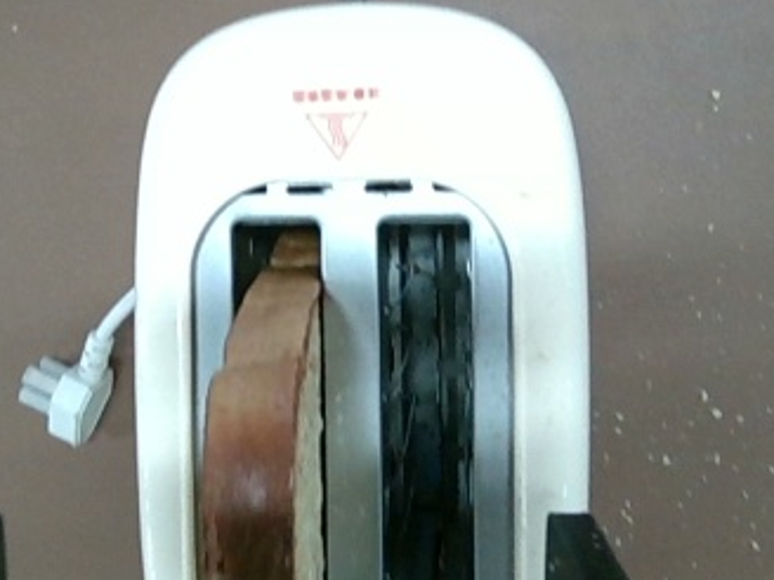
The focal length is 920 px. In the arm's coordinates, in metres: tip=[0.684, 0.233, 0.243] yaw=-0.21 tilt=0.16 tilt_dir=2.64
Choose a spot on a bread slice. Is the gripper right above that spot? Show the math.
Bread slice: at (263, 508)
Going straight down, the gripper lands at: (301, 489)
Gap right in the image ≈ -0.008 m
Gap up in the image ≈ -0.004 m
Image right, in the arm's axes = (cos(yaw), sin(yaw)) = (cos(-0.21), sin(-0.21)) = (0.978, -0.208)
Image up, in the arm's axes = (-sin(yaw), cos(yaw)) = (0.208, 0.978)
Move = gap right × image right + gap up × image up = -0.008 × (0.978, -0.208) + (-0.004) × (0.208, 0.978) = (-0.009, -0.002) m
New position = tip + move = (0.684, 0.233) + (-0.009, -0.002) = (0.675, 0.231) m
Length of the move = √((-0.009)² + (-0.002)²) = 0.009 m
Lined up (within 0.02 m)? 0.009 < 0.02, so yes
